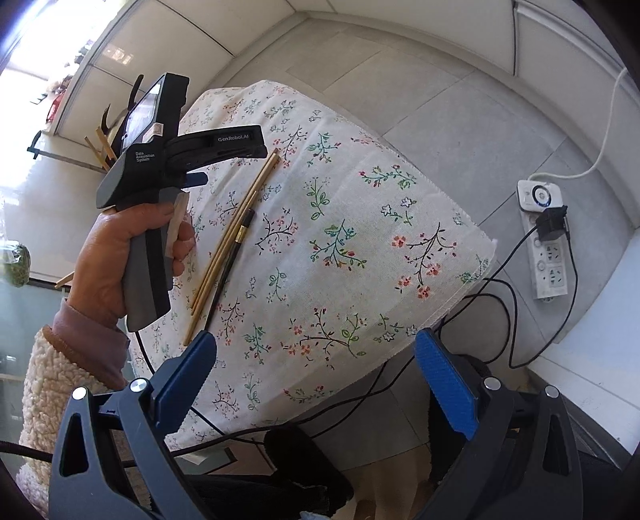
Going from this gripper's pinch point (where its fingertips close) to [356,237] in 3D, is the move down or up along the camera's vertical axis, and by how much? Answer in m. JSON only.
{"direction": "up", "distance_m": 0.060}

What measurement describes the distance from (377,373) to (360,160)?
0.379 meters

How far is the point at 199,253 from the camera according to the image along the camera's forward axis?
32.3 centimetres

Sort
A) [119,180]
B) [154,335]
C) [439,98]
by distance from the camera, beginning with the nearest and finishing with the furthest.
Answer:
1. [119,180]
2. [154,335]
3. [439,98]

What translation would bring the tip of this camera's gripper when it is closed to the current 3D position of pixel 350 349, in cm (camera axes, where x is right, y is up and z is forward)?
(2.7, -3.3, 6.3)

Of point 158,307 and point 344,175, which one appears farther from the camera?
point 344,175

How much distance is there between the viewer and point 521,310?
12.43 inches

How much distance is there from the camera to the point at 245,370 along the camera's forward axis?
9.71 inches

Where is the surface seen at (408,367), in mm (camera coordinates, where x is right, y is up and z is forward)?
(170, -188, 402)

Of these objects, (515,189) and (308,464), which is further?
(308,464)

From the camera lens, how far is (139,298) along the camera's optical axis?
0.155m

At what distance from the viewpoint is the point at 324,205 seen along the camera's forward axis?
0.765 ft

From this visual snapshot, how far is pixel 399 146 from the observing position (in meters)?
0.479

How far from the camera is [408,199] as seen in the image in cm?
19.0

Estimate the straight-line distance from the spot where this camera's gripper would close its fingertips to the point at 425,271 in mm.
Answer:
99

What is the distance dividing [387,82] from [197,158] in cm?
61.5

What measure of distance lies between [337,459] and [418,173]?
56.2 centimetres

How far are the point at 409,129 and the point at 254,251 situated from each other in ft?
1.490

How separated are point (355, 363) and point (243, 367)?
0.428 ft

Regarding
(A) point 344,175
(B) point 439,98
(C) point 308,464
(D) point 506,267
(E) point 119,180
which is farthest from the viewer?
(B) point 439,98

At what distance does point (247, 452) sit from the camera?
0.494m

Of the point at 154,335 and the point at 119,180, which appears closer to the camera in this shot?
the point at 119,180

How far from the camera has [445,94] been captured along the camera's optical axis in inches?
17.10

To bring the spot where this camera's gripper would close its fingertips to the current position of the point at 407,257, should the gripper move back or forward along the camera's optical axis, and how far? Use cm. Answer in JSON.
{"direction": "forward", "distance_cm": 5.4}

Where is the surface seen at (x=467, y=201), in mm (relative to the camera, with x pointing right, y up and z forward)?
(288, 119, 393)

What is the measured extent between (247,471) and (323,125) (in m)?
0.745

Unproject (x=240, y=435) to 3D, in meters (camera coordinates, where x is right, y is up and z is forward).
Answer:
(-0.094, -0.211, 0.242)
